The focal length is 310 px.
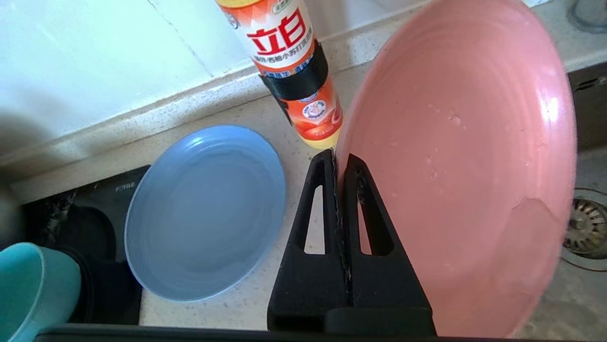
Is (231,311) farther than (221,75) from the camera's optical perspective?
No

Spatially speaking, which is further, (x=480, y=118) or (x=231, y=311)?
(x=231, y=311)

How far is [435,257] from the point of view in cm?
18.9

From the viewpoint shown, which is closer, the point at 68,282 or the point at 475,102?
the point at 475,102

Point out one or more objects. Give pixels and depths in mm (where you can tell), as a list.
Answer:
- grey-blue plate [203,213]: 375 mm
- pink plate [464,156]: 192 mm
- teal bowl [32,284]
- detergent bottle [289,61]: 246 mm

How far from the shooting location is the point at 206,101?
0.424 metres

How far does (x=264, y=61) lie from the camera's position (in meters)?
0.247

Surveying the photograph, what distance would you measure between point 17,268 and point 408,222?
0.406m

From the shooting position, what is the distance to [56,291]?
31.6 cm

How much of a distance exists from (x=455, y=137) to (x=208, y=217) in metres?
0.287

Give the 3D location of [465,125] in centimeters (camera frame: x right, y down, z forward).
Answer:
(9.8, -3.0, 18.8)

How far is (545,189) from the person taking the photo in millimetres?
202

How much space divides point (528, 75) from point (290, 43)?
6.29 inches

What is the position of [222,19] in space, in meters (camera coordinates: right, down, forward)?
(-0.091, -0.171, 0.342)

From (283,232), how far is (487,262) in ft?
0.630

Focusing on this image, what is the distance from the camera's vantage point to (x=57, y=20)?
0.319 metres

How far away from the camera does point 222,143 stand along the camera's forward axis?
40.7 cm

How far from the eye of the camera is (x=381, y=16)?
363 millimetres
